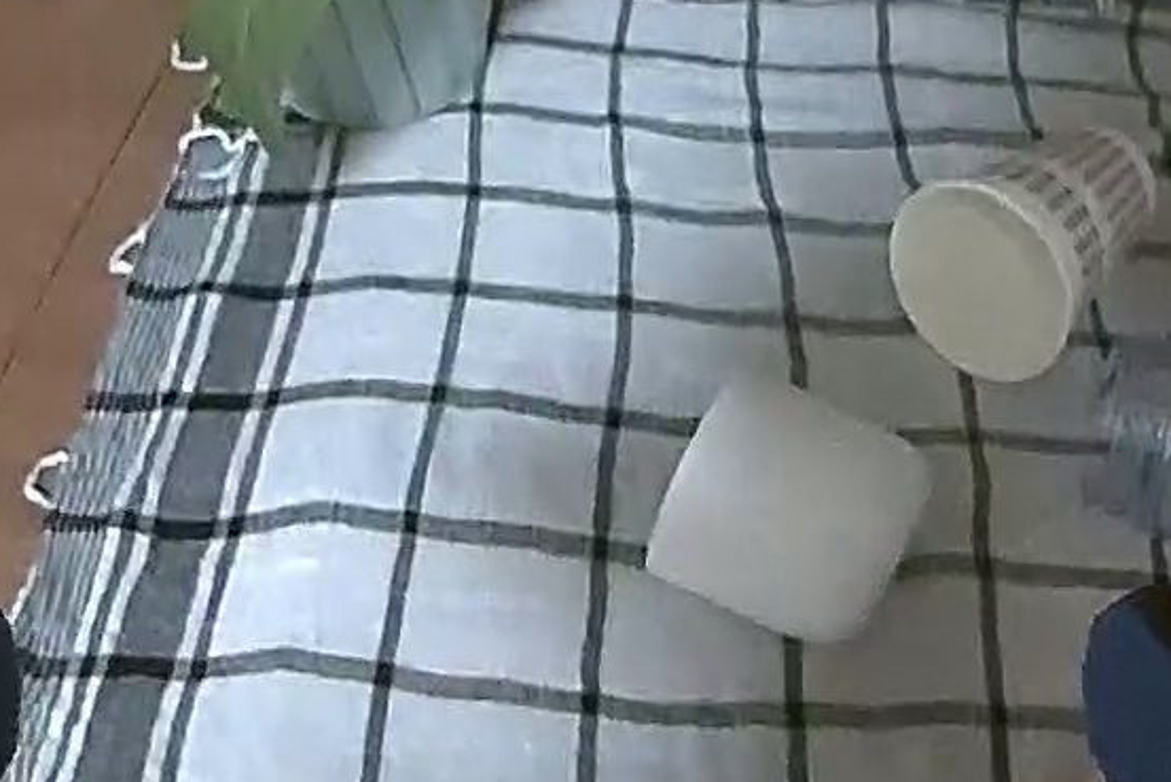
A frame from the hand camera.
### If the white cup at <795, 505> were pushed to the right in the image, would it end up nearer the photo's centre?
No

### Would a small pan to the left move the white cup at <795, 505> closer to the edge of the picture?
Yes

